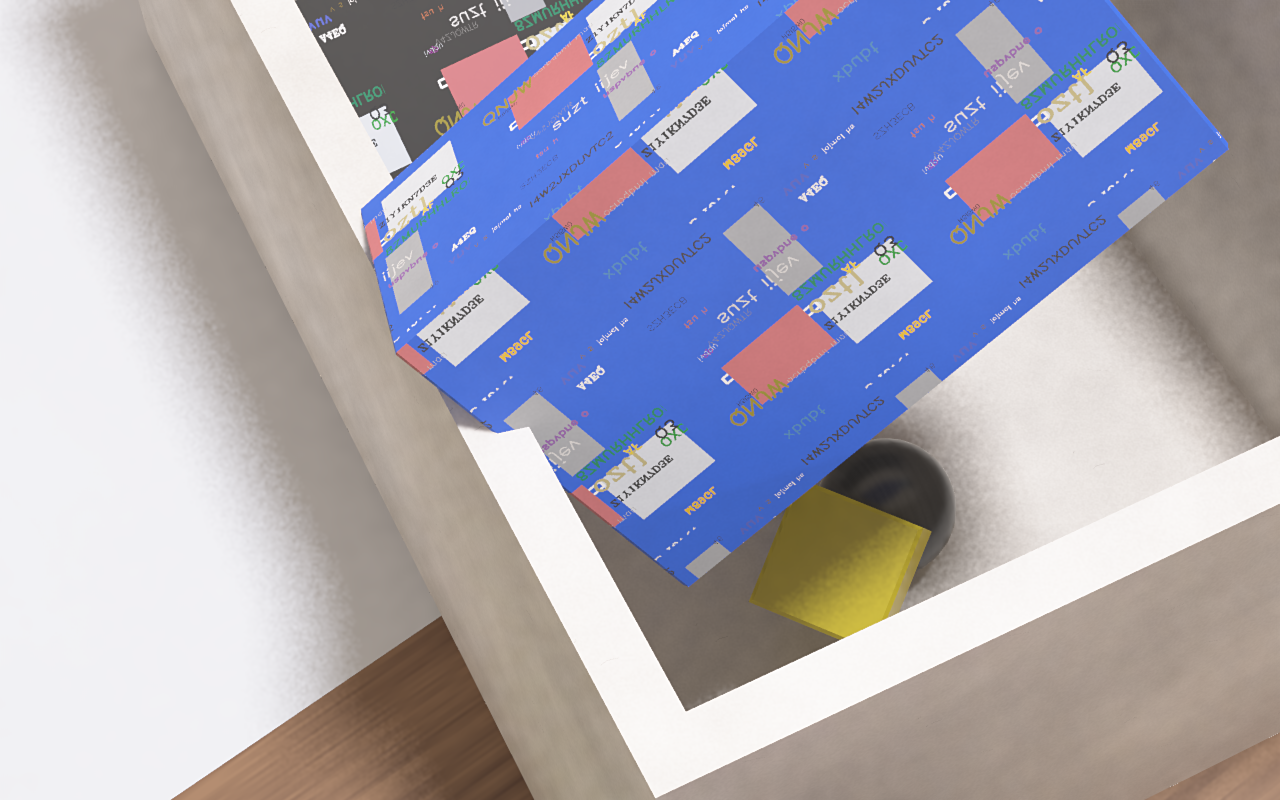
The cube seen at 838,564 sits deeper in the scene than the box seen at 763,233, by 11.8 cm.
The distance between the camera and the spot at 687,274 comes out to 51.5 cm.
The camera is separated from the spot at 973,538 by 70.2 cm.
